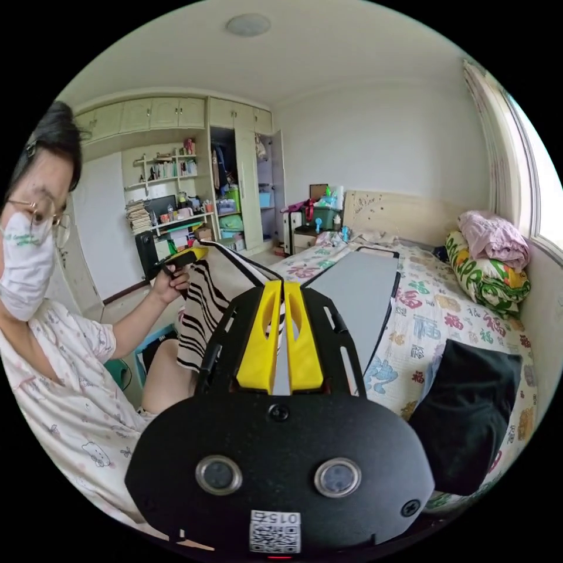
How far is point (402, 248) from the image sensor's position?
2.32 meters

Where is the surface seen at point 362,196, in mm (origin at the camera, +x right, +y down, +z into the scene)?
(1650, -1872, 2872)

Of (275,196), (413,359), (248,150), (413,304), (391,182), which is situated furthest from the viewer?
(275,196)

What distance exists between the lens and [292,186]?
12.576ft

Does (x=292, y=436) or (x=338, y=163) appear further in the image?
(x=338, y=163)

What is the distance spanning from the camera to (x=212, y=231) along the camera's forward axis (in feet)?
11.68

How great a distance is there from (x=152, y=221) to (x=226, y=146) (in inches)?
94.71

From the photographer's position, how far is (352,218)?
3.16m

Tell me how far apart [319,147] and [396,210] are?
2.21 metres

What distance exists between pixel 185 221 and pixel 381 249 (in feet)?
12.90

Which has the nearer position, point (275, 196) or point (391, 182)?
point (391, 182)

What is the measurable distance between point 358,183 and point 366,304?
3.01 metres

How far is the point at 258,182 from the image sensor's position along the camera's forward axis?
3977 millimetres

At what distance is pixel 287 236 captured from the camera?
152.84 inches

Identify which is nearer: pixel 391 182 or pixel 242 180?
pixel 391 182

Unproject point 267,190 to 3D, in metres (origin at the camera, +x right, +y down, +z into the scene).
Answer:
(-0.422, -2.729, 4.187)

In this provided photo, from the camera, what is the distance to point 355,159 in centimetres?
262.3

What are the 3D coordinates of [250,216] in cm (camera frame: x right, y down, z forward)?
(-80.6, -182.5, 396.9)

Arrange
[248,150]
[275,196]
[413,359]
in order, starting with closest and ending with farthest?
[413,359] < [248,150] < [275,196]

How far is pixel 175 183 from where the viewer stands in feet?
9.89

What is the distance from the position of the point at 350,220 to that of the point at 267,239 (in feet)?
8.32

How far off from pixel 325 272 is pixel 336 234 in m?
1.56

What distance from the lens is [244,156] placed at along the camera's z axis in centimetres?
317.4
